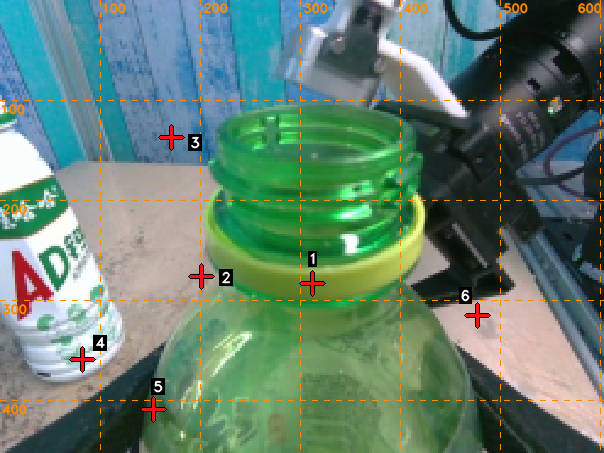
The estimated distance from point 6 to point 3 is 61.0 centimeters.
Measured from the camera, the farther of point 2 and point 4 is point 2.
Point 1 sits 5.7 centimeters from the camera.
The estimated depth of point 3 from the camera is 70.1 centimeters.
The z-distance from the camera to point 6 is 31.4 centimeters.
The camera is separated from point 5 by 6.9 centimeters.
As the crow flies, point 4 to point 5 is 23.8 centimeters.
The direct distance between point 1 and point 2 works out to 33.7 centimeters.
